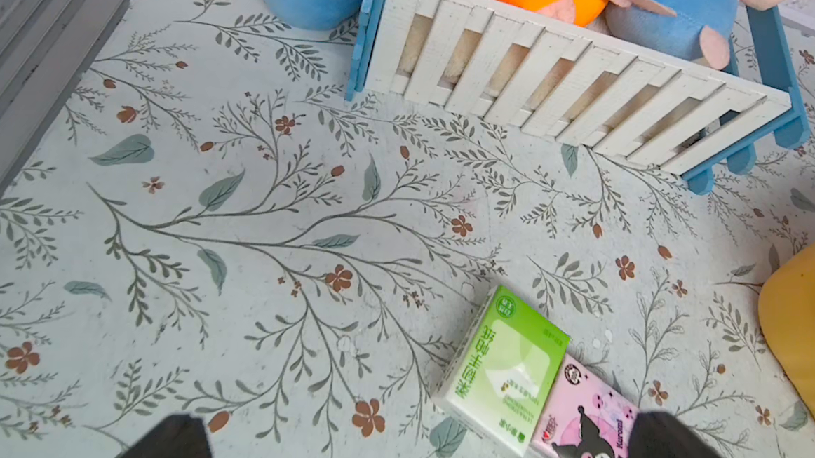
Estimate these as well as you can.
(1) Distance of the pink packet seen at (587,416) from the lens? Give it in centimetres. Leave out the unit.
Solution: 27.0
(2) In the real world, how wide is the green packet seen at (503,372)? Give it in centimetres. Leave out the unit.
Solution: 5.5
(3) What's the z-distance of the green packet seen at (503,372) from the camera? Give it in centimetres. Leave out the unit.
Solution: 26.7
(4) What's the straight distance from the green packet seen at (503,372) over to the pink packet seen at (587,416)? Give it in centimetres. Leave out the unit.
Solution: 5.4
